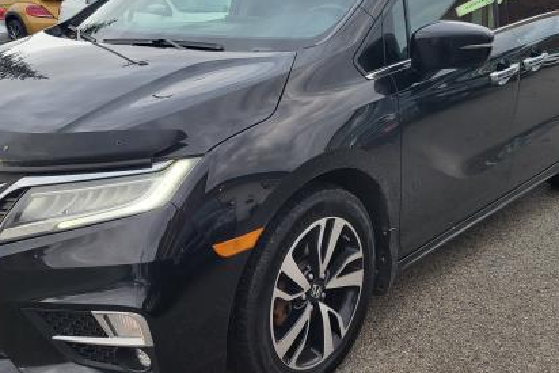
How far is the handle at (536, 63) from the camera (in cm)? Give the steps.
Edges: (521, 66), (548, 57)
Real size ≈ 14.4 cm
Apparent size = √((548 - 521)² + (66 - 57)²) = 28 px
Focal length ≈ 650 px
Depth = focal length × real size / apparent size = 650 × 14.4 / 28 = 334.3 cm
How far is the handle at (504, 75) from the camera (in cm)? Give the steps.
Edges: (490, 81), (519, 69)
Real size ≈ 14.5 cm
Apparent size = √((519 - 490)² + (81 - 69)²) = 31 px
Depth = focal length × real size / apparent size = 650 × 14.5 / 31 = 304.0 cm
